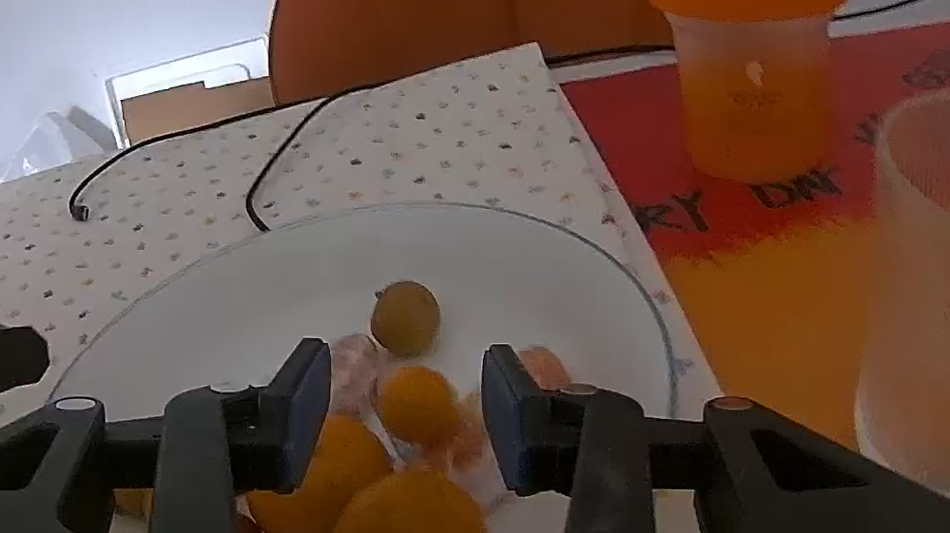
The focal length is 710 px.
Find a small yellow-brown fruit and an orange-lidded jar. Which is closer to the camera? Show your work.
Small yellow-brown fruit: pixel (406, 316), depth ≈ 25.1 cm
Orange-lidded jar: pixel (749, 8), depth ≈ 27.7 cm
Comparison: 25.1 < 27.7
Closer: small yellow-brown fruit
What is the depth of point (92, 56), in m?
1.722
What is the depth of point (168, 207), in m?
0.436
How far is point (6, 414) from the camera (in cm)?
27.8
